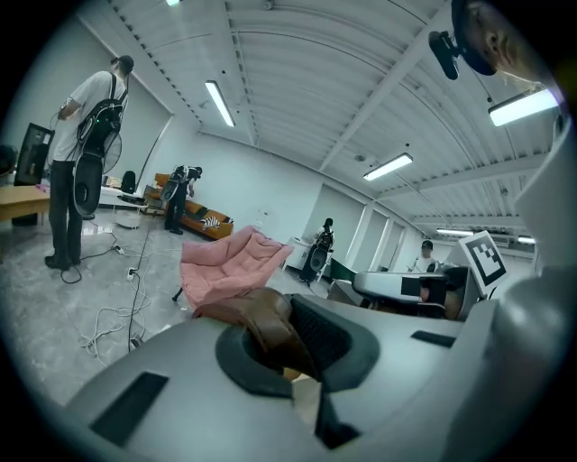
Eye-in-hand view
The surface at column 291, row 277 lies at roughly 2.81 m from the camera.
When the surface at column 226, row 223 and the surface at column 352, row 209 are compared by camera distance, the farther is the surface at column 352, row 209.
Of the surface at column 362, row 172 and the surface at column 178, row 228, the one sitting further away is the surface at column 362, row 172.
